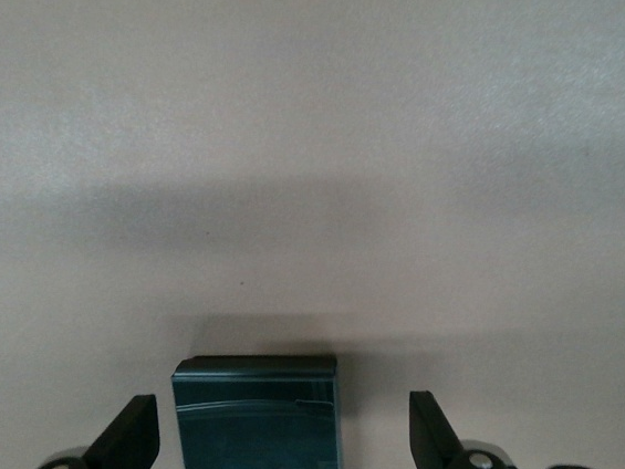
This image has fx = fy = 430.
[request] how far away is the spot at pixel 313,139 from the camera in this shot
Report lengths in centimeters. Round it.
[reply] 17
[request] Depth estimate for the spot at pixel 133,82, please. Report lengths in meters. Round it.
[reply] 0.18
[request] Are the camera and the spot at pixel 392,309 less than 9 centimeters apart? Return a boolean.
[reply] False
